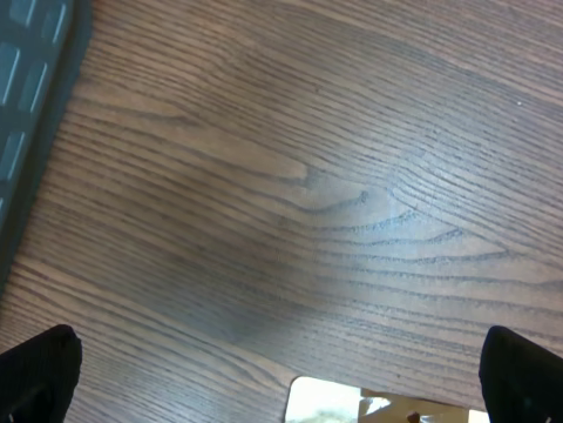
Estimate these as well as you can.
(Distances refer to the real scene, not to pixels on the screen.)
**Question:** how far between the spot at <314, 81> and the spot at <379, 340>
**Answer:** about 0.166 m

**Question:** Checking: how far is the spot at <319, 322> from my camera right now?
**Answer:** about 0.242 m

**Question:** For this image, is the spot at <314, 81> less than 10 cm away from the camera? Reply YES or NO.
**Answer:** NO

